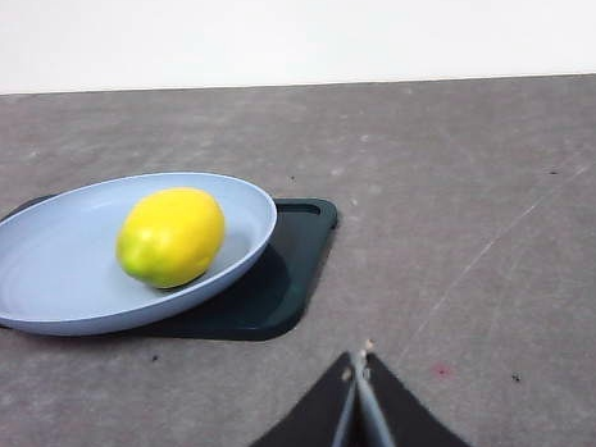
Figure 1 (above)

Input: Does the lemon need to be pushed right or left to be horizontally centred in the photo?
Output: right
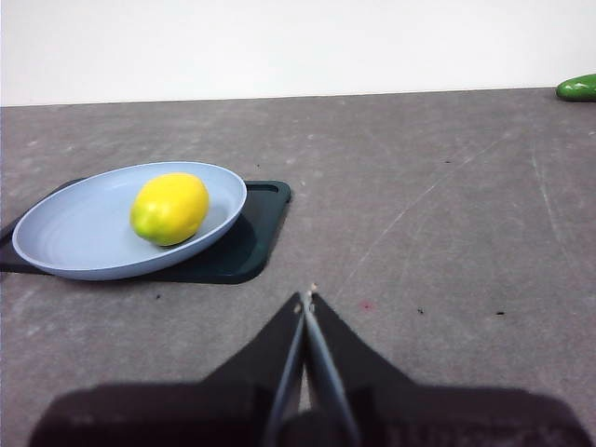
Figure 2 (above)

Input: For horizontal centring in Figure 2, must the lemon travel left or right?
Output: right
